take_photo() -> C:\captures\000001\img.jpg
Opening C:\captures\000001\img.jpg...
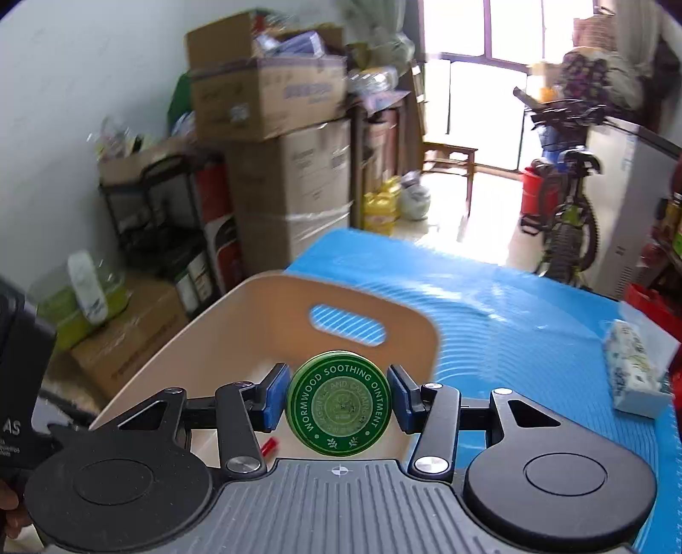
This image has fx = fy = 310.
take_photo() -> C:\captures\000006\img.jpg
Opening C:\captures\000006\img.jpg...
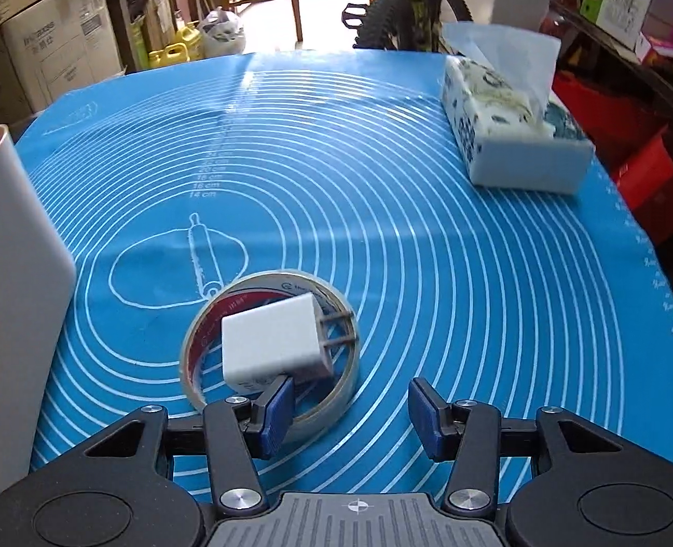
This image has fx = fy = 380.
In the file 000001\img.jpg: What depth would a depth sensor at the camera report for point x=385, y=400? 11.8cm
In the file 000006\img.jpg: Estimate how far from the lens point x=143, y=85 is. 40.0cm
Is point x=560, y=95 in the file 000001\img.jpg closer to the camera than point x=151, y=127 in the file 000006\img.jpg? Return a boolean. false
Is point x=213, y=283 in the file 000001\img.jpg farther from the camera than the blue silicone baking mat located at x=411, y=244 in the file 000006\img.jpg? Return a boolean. true
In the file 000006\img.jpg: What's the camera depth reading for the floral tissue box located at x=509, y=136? 22.1cm
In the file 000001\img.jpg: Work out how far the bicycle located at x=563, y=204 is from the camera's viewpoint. 78.3cm
